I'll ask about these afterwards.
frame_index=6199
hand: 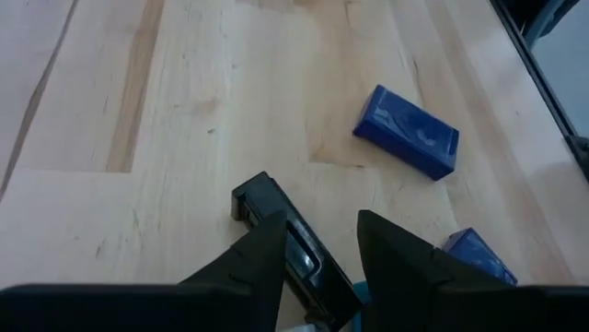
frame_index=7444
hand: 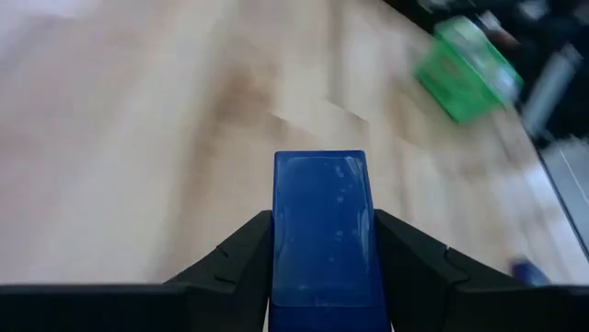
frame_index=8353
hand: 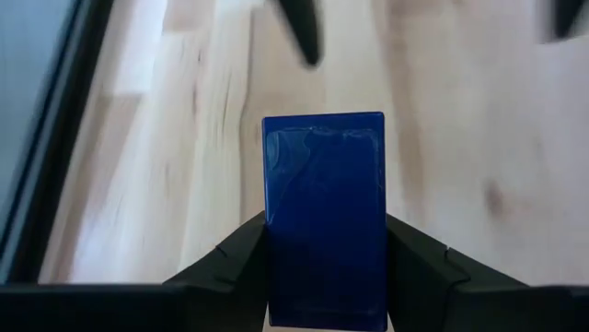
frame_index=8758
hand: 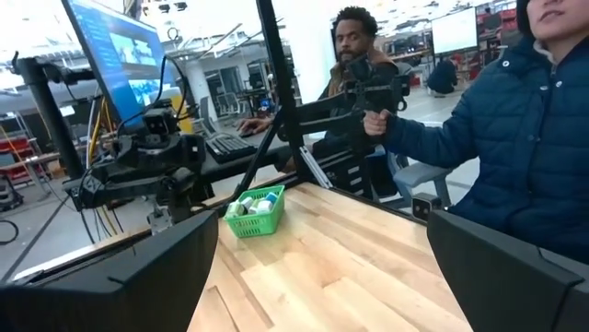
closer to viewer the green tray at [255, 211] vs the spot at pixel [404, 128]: green tray at [255, 211]
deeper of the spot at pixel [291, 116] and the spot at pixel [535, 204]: spot at pixel [291, 116]
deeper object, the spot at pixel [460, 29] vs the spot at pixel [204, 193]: spot at pixel [460, 29]
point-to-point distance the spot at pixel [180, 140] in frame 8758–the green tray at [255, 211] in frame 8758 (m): 0.212
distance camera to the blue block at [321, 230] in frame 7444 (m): 0.095
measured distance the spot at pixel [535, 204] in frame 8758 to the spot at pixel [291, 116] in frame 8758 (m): 0.609
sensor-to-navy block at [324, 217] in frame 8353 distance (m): 0.082
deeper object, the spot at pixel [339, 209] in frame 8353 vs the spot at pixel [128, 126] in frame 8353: spot at pixel [128, 126] in frame 8353
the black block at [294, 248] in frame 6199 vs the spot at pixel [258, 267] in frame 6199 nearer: spot at pixel [258, 267] in frame 6199
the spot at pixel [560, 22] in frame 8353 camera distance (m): 0.080
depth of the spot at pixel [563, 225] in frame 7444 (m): 0.394
